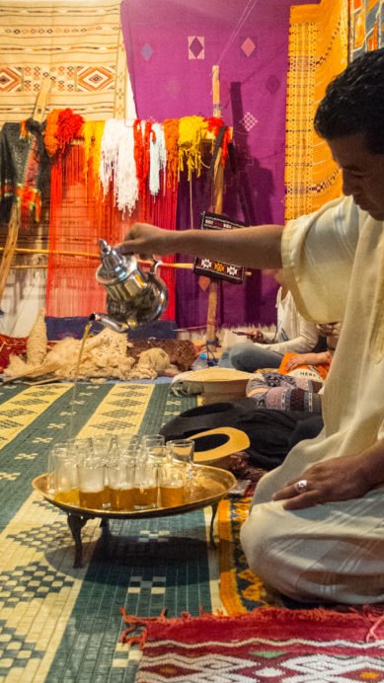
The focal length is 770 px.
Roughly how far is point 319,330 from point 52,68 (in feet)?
12.9

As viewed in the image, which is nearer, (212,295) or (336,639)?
(336,639)

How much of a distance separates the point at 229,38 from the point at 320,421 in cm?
499

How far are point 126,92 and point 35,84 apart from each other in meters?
0.84

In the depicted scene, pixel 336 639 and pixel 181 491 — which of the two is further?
pixel 181 491

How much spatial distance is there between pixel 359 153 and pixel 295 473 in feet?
2.83

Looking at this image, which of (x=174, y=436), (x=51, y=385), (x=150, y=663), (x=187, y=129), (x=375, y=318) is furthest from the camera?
(x=187, y=129)

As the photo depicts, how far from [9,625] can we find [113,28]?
6.19 m

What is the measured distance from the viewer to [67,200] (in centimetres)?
663

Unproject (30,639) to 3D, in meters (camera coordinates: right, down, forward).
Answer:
(-0.33, 0.61, 1.64)

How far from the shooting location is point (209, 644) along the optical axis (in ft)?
5.10

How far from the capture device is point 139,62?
22.2 ft

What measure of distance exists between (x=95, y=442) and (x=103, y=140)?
4.60m

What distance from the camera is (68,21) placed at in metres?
6.90

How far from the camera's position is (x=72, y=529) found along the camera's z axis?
200 centimetres

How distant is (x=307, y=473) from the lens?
1.78 metres

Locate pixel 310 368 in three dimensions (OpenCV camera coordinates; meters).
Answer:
(0.61, 0.14, 3.99)

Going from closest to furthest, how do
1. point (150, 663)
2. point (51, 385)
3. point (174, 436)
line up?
point (150, 663)
point (174, 436)
point (51, 385)

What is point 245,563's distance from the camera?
2064 mm

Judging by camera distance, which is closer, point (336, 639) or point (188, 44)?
point (336, 639)

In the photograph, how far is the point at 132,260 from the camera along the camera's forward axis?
209cm

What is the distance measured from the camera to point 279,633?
1.59 meters

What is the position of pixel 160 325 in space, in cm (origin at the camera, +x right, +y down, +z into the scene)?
(-27, -14, 663)
